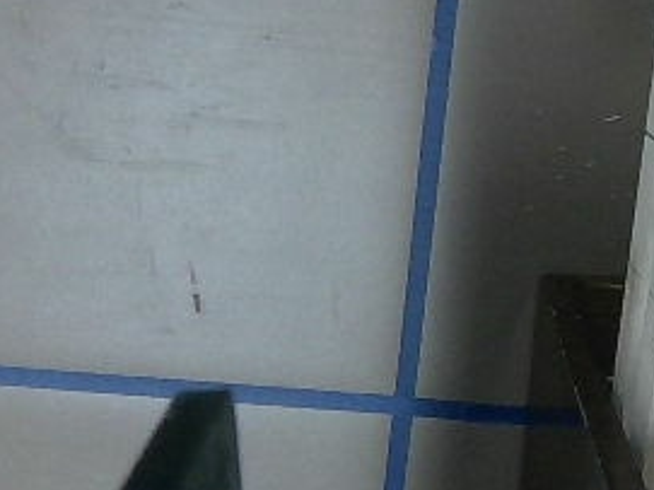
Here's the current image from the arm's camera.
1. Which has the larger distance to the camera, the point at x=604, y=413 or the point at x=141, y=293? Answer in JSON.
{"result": "point at x=141, y=293"}
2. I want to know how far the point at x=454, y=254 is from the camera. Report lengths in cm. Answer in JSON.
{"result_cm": 53.0}
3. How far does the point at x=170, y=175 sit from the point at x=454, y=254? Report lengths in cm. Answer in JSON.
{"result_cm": 13.6}
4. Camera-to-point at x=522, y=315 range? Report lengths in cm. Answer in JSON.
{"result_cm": 53.6}
